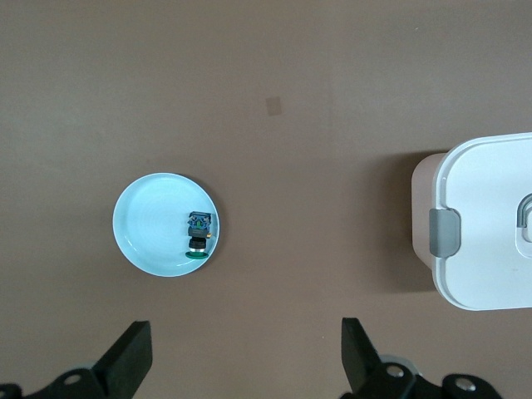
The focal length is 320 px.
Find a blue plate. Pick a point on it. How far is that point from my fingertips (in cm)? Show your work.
Where the fingertips would meet: at (248, 324), depth ≈ 16.4 cm
Blue plate: at (154, 207), depth ≈ 56.6 cm
Forward = object depth - fingertip depth = 56.6 - 16.4 = 40.2 cm
Right of the fingertips ≈ -19.1 cm
Down from the fingertips ≈ -5.5 cm
Distance = √(forward² + right² + down²) = √(40.2² + (-19.1)² + (-5.5)²) = 44.8 cm
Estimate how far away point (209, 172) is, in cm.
55.9
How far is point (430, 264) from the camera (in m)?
0.464
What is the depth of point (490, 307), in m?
0.425
